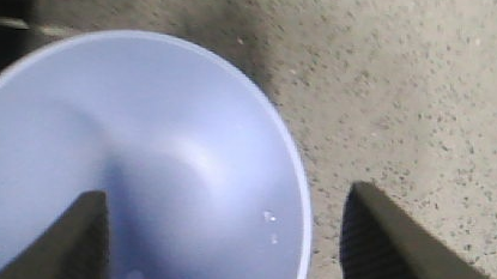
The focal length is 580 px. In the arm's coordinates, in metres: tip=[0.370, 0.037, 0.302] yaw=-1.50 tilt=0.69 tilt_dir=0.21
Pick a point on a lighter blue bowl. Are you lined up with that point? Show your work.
Lighter blue bowl: at (134, 115)
Going straight down, the gripper lands at: (271, 246)
Gap right in the picture ≈ -0.064 m
Gap up in the picture ≈ 0.064 m
Picture right, in the arm's axes = (cos(yaw), sin(yaw)) = (cos(-1.50), sin(-1.50)) = (0.071, -0.997)
Picture up, in the arm's axes = (-sin(yaw), cos(yaw)) = (0.997, 0.071)
Move = gap right * picture right + gap up * picture up = -0.064 * (0.071, -0.997) + 0.064 * (0.997, 0.071) = (0.059, 0.068) m
Goal = tip + move = (0.370, 0.037) + (0.059, 0.068) = (0.429, 0.105) m
Distance to move = sqrt(0.059^2 + 0.068^2) = 0.090 m
Lined up (within 0.02 m)? 0.090 >= 0.02, so no
